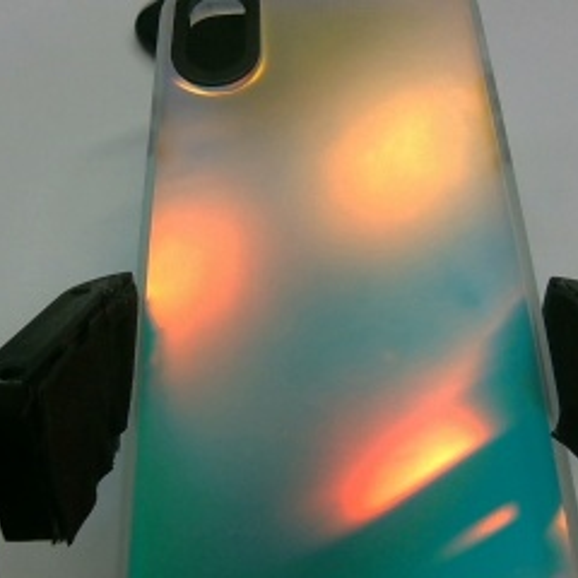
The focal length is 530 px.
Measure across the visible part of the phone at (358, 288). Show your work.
Real size ≈ 6.5 cm
Opposite edges: (148, 288), (533, 288)
Size in the image = 533 - 148 = 385 px
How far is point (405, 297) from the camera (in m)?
0.09
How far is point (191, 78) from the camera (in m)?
0.10
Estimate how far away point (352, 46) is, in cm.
10.6
